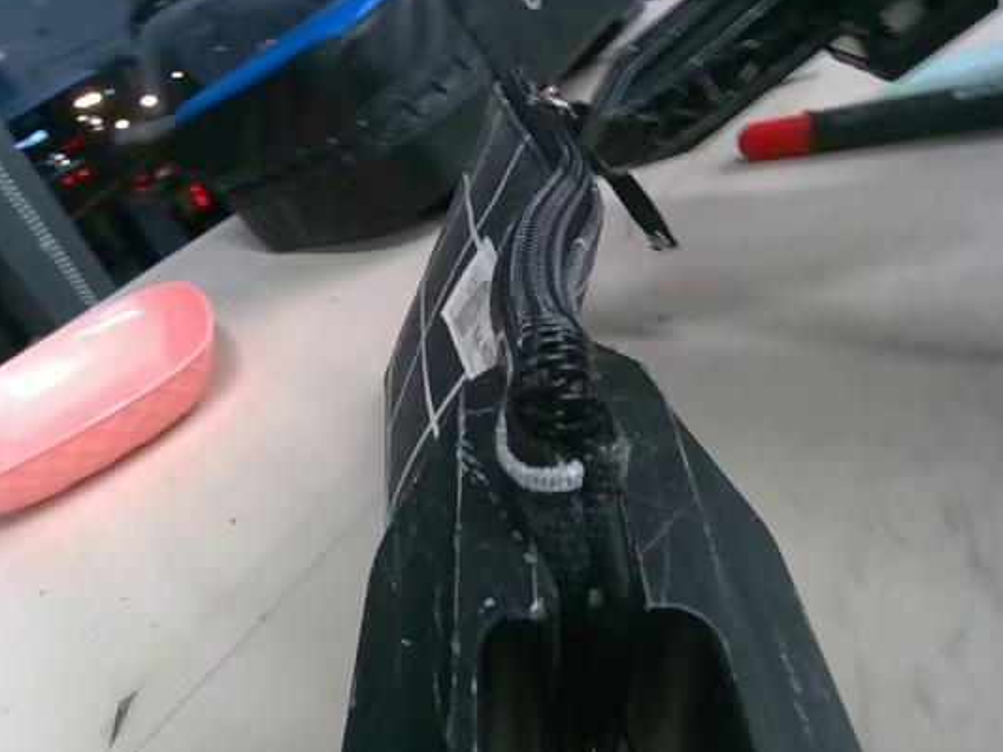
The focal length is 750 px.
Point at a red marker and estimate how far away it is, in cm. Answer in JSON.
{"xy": [904, 114], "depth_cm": 31.0}
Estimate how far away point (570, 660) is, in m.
0.061
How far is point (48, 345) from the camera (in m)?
0.418
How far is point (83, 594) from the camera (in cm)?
27.9
